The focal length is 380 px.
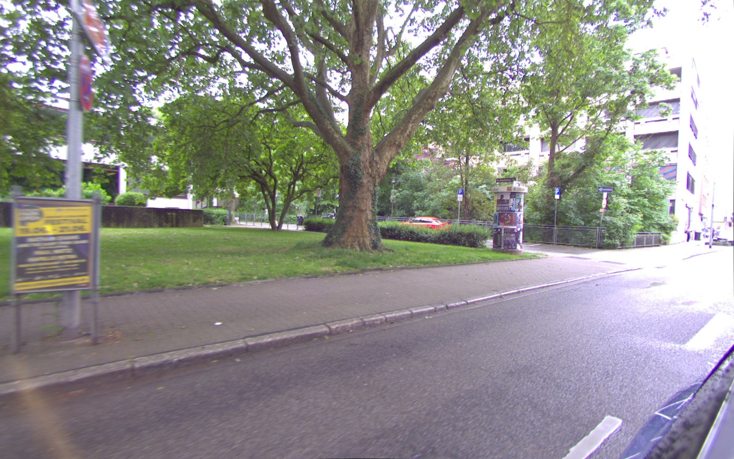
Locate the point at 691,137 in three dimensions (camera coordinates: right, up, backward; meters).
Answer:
(34.73, 8.86, -39.99)

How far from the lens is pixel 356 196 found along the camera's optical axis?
38.9 ft

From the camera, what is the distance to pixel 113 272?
727 cm

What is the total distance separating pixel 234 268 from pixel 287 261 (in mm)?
1586

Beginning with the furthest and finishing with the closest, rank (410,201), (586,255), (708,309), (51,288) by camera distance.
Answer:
(410,201) > (586,255) > (708,309) > (51,288)

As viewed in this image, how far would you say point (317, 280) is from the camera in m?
8.21

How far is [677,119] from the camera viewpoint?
121 feet

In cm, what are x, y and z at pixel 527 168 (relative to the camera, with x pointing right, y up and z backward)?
(1569, 514, -3605)

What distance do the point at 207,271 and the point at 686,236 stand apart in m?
48.7

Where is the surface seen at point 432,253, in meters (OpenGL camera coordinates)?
(2.37, -0.93, -12.67)

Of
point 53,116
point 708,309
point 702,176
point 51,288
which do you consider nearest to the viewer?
point 51,288

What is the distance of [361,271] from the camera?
31.1 ft

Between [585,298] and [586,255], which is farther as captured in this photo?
[586,255]

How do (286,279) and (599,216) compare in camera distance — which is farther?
(599,216)

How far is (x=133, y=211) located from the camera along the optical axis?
23501 mm

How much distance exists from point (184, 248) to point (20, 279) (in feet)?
29.0

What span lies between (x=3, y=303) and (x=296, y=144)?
20.7 m

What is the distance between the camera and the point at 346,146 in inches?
447

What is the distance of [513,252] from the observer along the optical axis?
1576 centimetres

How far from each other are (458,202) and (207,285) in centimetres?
2819

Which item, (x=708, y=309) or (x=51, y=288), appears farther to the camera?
(x=708, y=309)

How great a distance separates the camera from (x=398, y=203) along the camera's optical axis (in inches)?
1436

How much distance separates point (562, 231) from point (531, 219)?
7.99 ft
